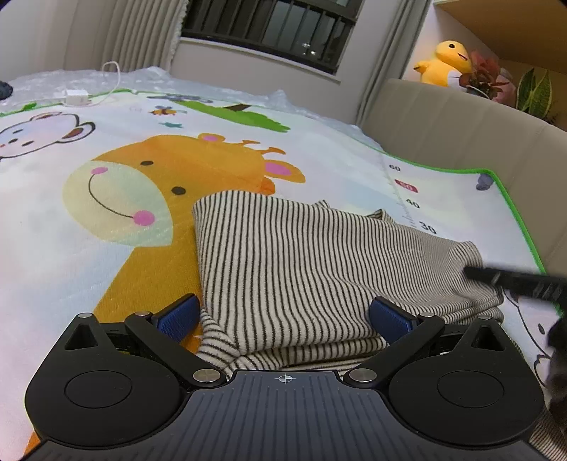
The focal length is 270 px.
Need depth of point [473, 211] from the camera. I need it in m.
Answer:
It's about 0.451 m away.
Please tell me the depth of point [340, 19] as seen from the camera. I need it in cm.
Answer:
It's 153.5 cm away.
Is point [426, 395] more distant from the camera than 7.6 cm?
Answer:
no
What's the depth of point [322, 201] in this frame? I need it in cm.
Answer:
Its depth is about 30.0 cm.
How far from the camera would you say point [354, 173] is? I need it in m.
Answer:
The camera is 0.450 m from point [354, 173].
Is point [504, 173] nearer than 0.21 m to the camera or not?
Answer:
no
